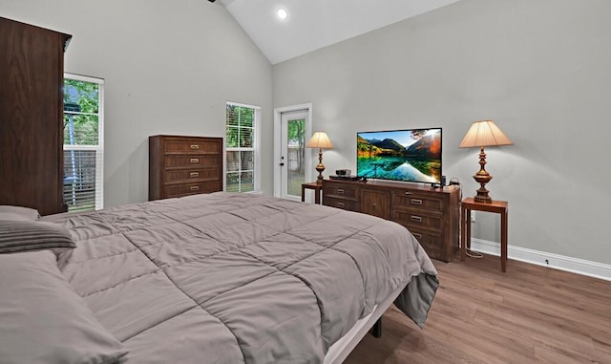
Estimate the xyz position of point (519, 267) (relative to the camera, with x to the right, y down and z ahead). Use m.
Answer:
(2.17, 0.87, 2.89)

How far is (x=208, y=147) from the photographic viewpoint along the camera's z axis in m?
4.05

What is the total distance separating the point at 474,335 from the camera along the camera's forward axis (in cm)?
181

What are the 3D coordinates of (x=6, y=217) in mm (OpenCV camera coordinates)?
(-1355, 160, 1289)

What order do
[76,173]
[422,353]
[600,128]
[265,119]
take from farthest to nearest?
[265,119] → [76,173] → [600,128] → [422,353]

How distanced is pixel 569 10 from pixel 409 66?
1565 mm

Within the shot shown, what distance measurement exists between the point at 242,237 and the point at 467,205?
2.49 m

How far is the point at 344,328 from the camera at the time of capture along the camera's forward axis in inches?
43.1

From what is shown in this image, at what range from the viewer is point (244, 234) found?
1518 mm

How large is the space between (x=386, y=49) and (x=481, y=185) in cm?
225

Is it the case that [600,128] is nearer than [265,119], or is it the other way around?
[600,128]

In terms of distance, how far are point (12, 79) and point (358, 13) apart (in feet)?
12.4

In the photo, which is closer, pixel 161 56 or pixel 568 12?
pixel 568 12

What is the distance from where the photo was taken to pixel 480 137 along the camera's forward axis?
2.91 meters

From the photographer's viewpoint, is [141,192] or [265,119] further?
[265,119]

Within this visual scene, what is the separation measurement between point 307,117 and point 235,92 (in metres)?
1.32

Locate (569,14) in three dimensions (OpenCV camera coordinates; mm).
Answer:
(2539, -1607, 2738)

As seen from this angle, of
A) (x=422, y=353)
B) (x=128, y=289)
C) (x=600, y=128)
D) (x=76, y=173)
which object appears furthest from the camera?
(x=76, y=173)

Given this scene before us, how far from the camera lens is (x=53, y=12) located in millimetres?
3145

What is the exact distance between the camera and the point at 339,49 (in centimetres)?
449

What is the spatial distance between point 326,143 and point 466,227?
7.26 feet

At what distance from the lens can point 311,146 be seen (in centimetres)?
446

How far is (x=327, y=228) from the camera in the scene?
162 centimetres
